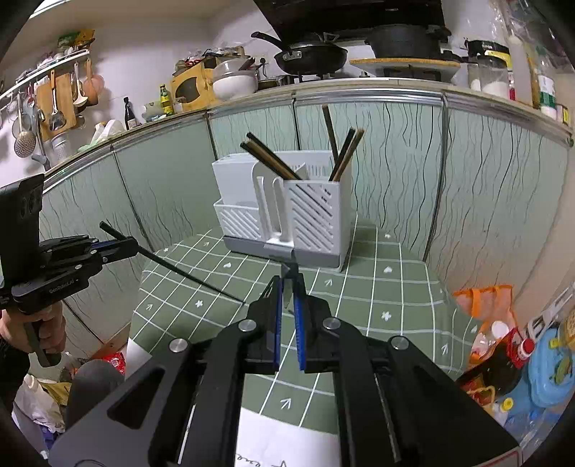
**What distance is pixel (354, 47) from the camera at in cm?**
From the viewpoint of this photo, pixel (354, 47) is 80.8 cm away.

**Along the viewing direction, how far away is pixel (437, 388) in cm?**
Along the camera's viewing axis, pixel (437, 388) is 4.2 cm out.

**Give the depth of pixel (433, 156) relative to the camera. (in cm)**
The camera is separated from pixel (433, 156) by 45.6 cm.

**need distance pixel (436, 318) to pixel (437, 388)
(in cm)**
distance from pixel (436, 318) to pixel (437, 388) is roughly 26.8 cm

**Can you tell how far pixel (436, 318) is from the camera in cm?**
Pixel (436, 318) appears at a camera distance of 23.9 cm.

